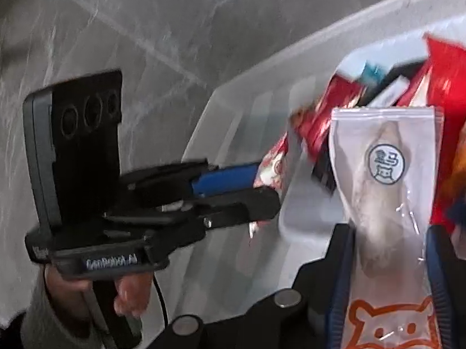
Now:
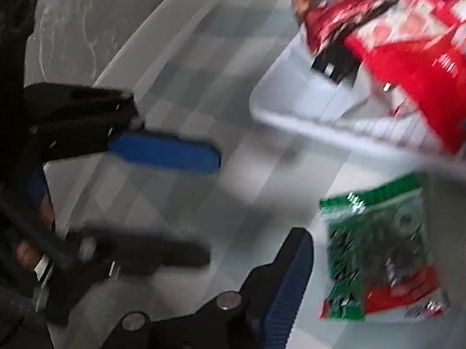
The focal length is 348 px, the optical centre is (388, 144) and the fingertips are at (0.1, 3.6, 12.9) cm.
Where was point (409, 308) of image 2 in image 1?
out of view
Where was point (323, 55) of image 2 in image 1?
[318, 166]
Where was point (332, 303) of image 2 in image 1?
out of view
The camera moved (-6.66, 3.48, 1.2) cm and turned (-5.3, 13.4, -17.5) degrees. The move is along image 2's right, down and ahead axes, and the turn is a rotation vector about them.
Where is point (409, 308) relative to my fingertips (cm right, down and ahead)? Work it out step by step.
In image 1: out of view, so can't triangulate
Estimated depth ≈ 15.9 cm
Right of the camera ≈ 1.1 cm
Down from the camera ≈ 8.2 cm
From the fingertips = (right, down, depth) - fingertips = (1.1, 8.2, 15.9) - (0.1, 3.6, 12.9) = (1.0, 4.6, 3.0) cm
Would the fingertips close on that exact spot? no
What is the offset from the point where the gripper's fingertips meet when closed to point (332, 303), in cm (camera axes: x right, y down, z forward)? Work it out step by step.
In image 1: out of view, so can't triangulate
Estimated depth ≈ 16.4 cm
Right of the camera ≈ -2.9 cm
Down from the camera ≈ 8.2 cm
From the fingertips = (right, down, depth) - fingertips = (-2.9, 8.2, 16.4) - (0.1, 3.6, 12.9) = (-3.0, 4.6, 3.5) cm
Would the fingertips close on that exact spot? no
